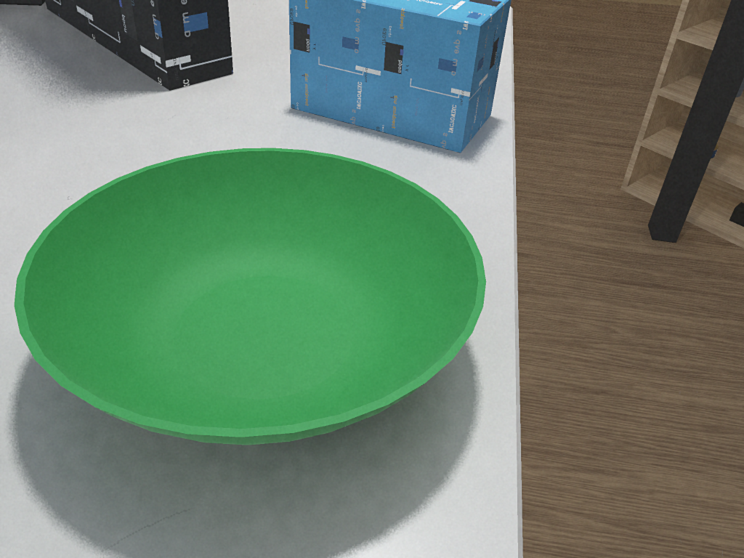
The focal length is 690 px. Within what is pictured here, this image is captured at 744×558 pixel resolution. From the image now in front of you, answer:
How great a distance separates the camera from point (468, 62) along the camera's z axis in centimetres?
39.5

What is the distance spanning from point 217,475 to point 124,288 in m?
0.097

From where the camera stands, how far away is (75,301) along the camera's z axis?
26.6 centimetres

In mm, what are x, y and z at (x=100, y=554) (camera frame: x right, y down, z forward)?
(-84, 85, 213)

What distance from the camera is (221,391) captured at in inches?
10.30

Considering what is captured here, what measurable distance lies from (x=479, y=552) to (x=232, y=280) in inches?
6.34

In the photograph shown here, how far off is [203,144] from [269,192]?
0.111 m

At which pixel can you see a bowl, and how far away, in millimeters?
[250, 294], 307 millimeters

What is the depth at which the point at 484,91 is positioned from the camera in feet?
1.430

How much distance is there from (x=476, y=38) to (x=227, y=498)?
0.281 m

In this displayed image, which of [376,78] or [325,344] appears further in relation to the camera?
[376,78]

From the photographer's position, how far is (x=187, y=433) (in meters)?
0.197

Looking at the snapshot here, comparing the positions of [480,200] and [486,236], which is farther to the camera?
[480,200]

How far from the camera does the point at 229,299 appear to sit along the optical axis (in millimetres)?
304

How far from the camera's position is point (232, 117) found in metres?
0.452

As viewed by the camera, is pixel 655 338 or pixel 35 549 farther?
pixel 655 338

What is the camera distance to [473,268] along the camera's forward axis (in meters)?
0.268

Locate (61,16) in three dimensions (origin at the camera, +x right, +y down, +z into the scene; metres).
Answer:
(-0.259, -0.219, 0.572)
